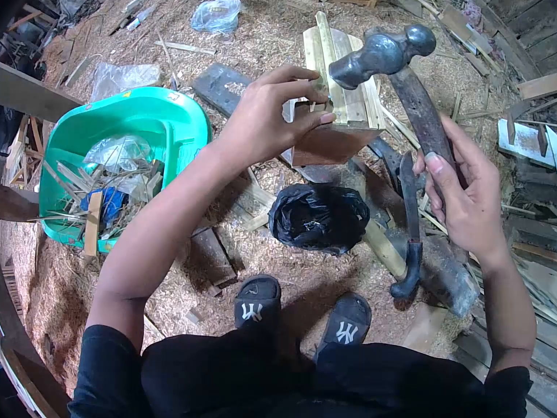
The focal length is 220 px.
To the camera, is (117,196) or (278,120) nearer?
(278,120)

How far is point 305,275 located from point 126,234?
441 mm

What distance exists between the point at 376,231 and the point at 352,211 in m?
0.08

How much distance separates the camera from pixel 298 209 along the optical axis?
51.8 centimetres

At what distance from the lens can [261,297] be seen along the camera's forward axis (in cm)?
53.5

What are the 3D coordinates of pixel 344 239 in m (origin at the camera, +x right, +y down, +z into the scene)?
(0.144, 0.066, 0.469)

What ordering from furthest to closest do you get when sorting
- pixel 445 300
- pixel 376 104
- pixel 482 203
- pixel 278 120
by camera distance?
pixel 445 300 → pixel 376 104 → pixel 278 120 → pixel 482 203

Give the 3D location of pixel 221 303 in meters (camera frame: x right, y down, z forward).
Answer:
(-0.162, 0.265, 0.574)

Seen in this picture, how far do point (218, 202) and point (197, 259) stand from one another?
17.1cm

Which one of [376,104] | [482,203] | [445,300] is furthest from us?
[445,300]

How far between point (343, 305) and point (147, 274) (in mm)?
465

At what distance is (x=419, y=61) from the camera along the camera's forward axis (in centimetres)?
60.4

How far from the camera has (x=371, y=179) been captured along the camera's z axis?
19.08 inches

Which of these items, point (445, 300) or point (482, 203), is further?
point (445, 300)

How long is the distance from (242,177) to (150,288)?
0.37 meters

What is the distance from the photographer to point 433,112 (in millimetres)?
144

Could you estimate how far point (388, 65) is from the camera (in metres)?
0.14

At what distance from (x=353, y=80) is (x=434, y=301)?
63.2 centimetres

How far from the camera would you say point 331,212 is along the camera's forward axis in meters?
0.48

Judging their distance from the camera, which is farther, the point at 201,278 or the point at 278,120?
the point at 201,278

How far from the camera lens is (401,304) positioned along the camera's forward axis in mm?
511

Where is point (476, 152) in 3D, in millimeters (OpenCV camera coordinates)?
(168, -50, 130)

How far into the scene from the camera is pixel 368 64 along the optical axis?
0.15m
